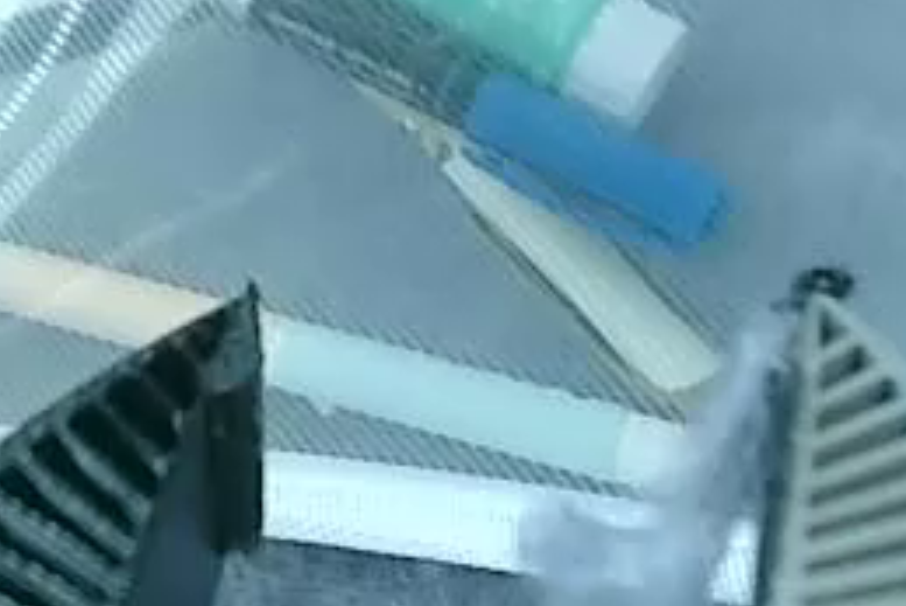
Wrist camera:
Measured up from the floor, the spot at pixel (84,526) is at 15.9 cm.
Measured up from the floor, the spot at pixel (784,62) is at 0.0 cm.
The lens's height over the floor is 25.6 cm.
